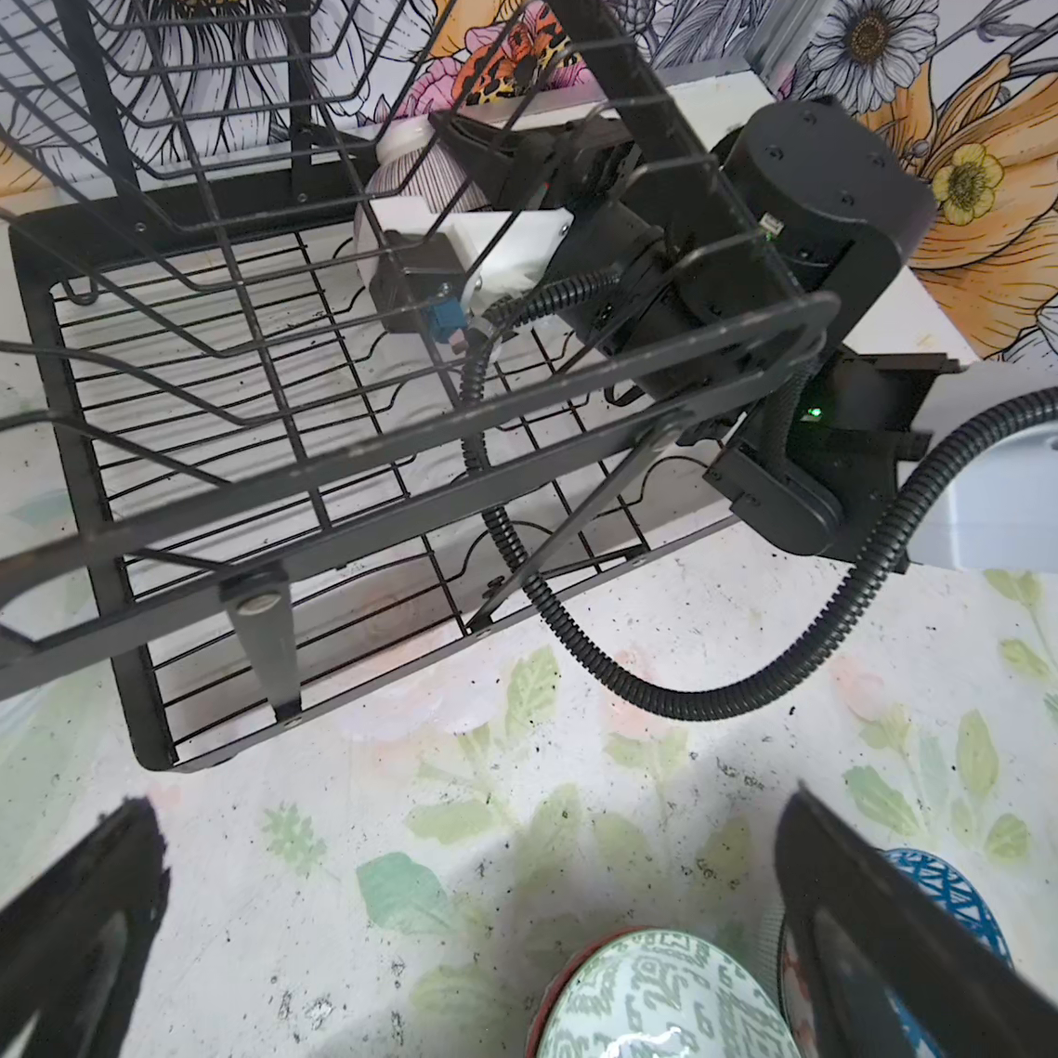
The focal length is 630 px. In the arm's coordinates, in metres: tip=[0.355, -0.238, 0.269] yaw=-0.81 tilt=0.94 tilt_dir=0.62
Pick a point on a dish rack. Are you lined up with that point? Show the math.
Dish rack: pixel (268, 614)
Going straight down, the gripper lands at: (368, 819)
Offset right in the picture: about -0.035 m
Offset up in the picture: about 0.036 m
Picture right, in the arm's axes = (cos(yaw), sin(yaw)) = (cos(-0.81), sin(-0.81)) = (0.689, -0.724)
Picture up, in the arm's axes = (-sin(yaw), cos(yaw)) = (0.724, 0.689)
Move = offset right * picture right + offset up * picture up = -0.035 * (0.689, -0.724) + 0.036 * (0.724, 0.689) = (0.002, 0.050) m
Goal = tip + move = (0.355, -0.238) + (0.002, 0.050) = (0.357, -0.188) m
Distance to move = sqrt(0.002^2 + 0.050^2) = 0.050 m
Lined up (within 0.02 m)? 0.050 >= 0.02, so no
